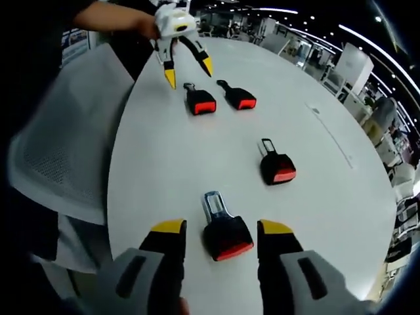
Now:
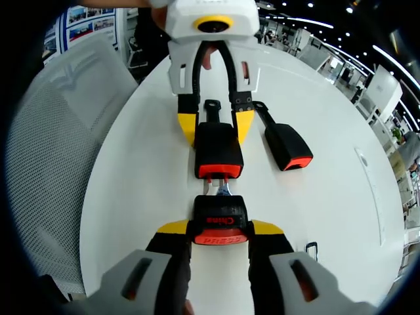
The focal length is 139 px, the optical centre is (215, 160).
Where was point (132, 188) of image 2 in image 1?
[152, 128]
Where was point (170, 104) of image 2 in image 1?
[163, 88]
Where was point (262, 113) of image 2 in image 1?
[224, 86]
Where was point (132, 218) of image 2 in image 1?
[154, 141]
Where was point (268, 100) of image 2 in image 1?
[228, 79]
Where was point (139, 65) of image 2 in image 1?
hidden
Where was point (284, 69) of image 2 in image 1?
[244, 57]
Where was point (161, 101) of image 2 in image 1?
[156, 87]
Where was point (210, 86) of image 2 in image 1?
[184, 74]
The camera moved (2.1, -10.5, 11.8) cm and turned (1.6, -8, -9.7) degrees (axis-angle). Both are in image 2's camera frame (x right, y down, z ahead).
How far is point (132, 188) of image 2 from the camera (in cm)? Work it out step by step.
Match in image 1: (152, 128)
Lens distortion: too large to triangulate
Depth ≈ 14.0 cm
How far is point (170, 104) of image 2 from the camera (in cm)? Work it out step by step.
Match in image 1: (163, 88)
Lens distortion: too large to triangulate
Depth ≈ 23.0 cm
